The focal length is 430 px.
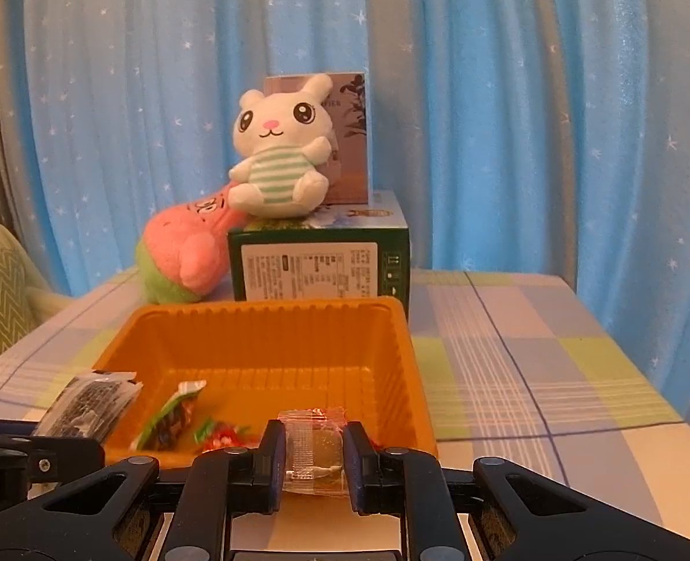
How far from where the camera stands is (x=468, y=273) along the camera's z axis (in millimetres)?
695

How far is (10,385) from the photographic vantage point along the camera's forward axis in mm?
394

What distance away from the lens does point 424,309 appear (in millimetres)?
568

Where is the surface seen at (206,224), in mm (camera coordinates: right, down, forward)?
(-191, -80, 583)

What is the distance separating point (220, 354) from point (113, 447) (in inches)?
5.89

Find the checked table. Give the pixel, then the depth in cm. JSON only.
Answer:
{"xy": [518, 355], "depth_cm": 45.2}

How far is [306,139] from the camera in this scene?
48.3 cm

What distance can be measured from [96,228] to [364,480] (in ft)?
4.213

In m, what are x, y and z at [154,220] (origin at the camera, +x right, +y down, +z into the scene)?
(-0.271, -0.092, 0.582)

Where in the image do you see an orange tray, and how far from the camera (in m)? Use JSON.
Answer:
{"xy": [407, 355], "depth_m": 0.337}

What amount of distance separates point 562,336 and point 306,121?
1.305ft

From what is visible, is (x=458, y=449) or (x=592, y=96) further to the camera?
(x=592, y=96)

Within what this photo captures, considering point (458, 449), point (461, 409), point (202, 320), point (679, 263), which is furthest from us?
point (679, 263)

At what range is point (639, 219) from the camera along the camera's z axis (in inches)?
25.90

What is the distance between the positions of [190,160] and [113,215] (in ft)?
1.271

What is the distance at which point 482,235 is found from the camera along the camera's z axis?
2.600 ft

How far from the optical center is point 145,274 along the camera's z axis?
0.559m

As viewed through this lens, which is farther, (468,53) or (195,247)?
(468,53)

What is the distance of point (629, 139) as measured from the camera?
611mm

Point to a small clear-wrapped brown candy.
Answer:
(313, 448)
